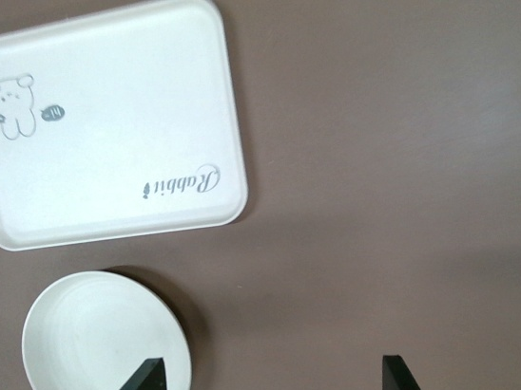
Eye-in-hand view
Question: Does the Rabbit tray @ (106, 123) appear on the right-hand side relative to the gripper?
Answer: No

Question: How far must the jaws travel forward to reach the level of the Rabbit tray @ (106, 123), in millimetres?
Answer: 234 millimetres

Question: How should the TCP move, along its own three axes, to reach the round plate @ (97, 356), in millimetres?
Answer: Left by 221 millimetres, down by 117 millimetres and forward by 250 millimetres

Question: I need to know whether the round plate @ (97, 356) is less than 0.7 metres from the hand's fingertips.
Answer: Yes

